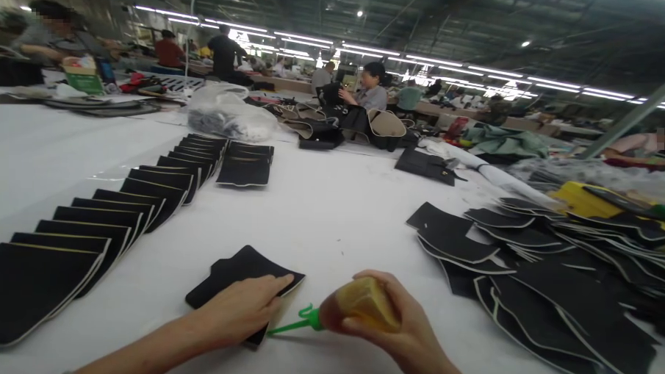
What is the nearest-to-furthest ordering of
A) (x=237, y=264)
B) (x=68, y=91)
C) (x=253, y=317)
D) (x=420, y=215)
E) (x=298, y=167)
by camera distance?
(x=253, y=317), (x=237, y=264), (x=420, y=215), (x=298, y=167), (x=68, y=91)

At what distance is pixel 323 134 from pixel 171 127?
62.6cm

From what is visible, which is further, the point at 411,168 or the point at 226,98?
the point at 411,168

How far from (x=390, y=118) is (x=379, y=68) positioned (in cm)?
110.5

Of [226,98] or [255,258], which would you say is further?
[226,98]

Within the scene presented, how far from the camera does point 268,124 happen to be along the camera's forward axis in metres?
0.844

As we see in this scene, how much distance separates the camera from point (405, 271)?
440mm

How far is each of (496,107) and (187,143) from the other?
6311mm

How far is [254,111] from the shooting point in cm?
80.5

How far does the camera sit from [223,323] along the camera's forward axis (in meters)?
0.220

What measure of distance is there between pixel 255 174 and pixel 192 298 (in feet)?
1.262

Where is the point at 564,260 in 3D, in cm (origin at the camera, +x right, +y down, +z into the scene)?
(46.7, 19.6, 52.5)

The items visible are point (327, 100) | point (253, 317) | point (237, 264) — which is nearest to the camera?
point (253, 317)

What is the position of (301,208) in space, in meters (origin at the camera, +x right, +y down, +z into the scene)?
(-0.073, 0.066, 0.526)

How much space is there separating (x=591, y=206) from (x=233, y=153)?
1.095 meters

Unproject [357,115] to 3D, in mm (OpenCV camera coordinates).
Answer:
(105, -421, 1001)

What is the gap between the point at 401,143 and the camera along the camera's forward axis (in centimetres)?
123.1

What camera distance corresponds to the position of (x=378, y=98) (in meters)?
1.926

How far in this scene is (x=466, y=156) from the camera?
122.6 centimetres

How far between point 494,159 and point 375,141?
63.6 centimetres

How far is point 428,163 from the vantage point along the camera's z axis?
0.954m

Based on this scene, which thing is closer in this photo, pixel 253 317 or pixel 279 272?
pixel 253 317

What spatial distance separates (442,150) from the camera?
4.113 ft
